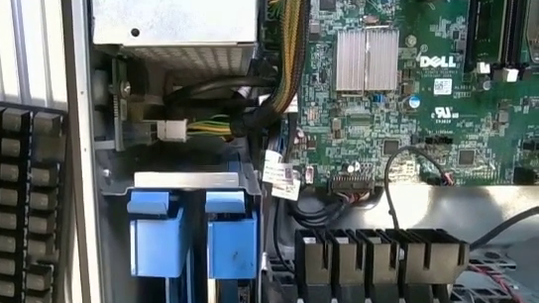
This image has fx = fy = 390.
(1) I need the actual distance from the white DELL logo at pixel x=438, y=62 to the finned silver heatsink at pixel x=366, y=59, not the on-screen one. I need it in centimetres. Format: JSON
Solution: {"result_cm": 5.6}
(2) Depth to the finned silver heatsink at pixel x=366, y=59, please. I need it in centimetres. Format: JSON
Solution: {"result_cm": 28.0}
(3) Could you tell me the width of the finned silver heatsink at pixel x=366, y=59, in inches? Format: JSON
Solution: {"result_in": 1.7}
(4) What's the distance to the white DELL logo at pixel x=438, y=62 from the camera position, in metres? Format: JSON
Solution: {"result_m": 0.286}
